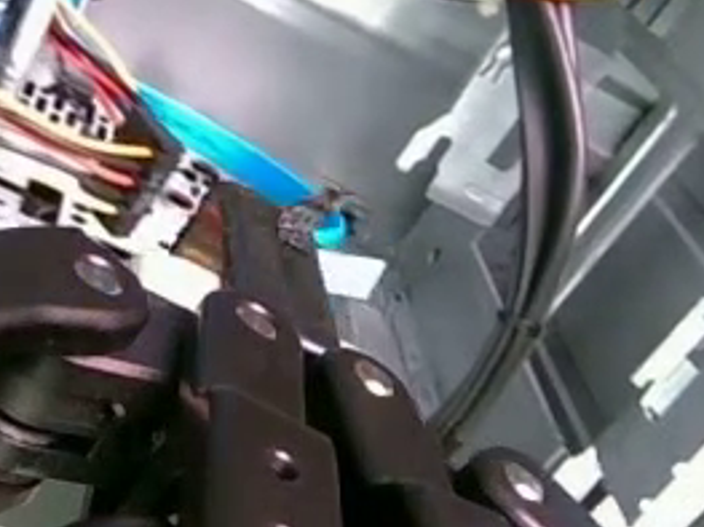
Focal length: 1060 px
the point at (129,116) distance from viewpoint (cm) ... 23
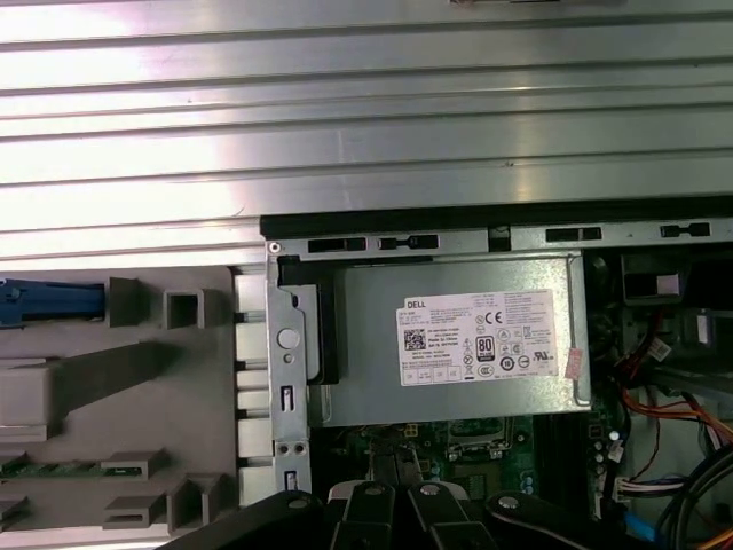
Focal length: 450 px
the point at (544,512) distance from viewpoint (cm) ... 10
